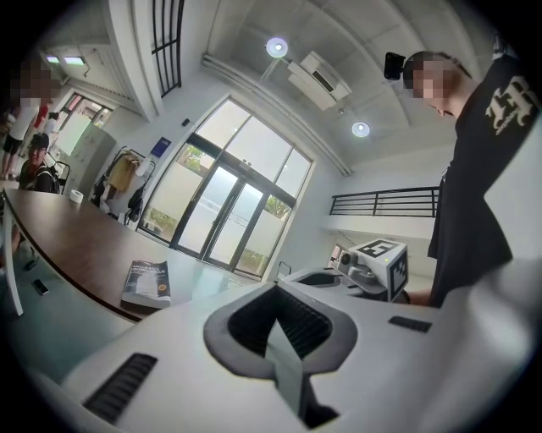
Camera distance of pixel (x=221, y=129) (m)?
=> Roughly 2.967 metres from the viewpoint.
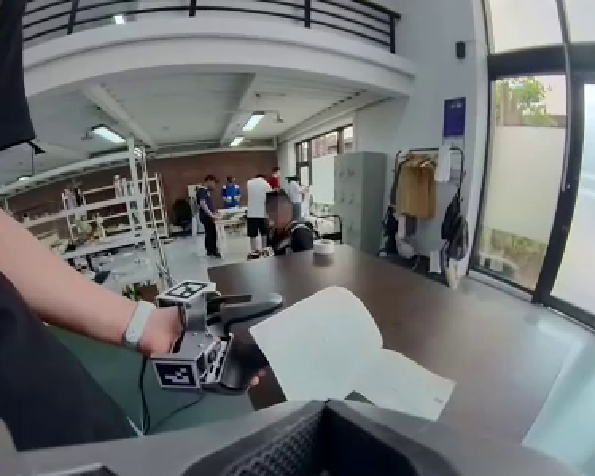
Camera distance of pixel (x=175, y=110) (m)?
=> Roughly 4.081 metres from the viewpoint.
